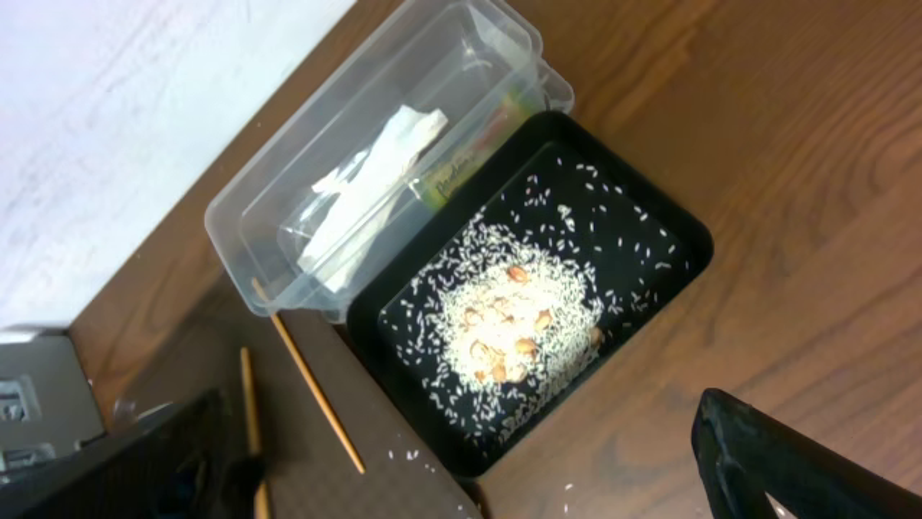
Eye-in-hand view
Work out how far the gripper fingertips are from the black tray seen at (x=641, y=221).
The fingertips are 33.7 cm from the black tray.
Determine whether the chopstick seen at (x=324, y=408) is positioned to the right of the gripper in the frame.
no
If the hand keeps moving straight where it points, how far until the fingertips are level with the chopstick seen at (x=324, y=408)?
I'd say 28.1 cm.
